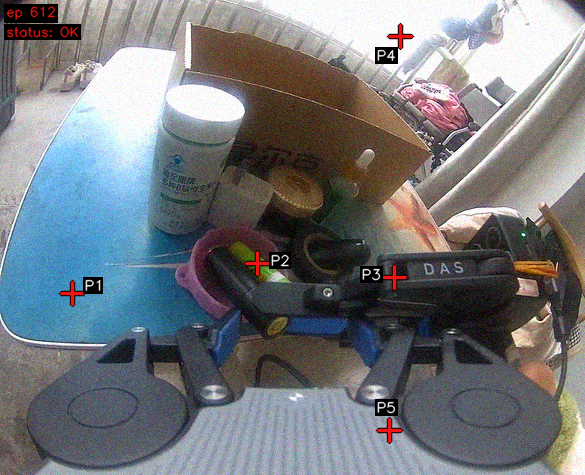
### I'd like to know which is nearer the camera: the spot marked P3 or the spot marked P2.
The spot marked P3 is nearer the lens.

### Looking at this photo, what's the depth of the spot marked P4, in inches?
The camera is 54.0 inches from the spot marked P4.

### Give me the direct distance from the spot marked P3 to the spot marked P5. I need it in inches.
Around 2.7 inches.

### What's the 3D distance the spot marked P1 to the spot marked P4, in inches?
Best guess: 83.9 inches.

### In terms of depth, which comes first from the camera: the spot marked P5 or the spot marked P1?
the spot marked P5

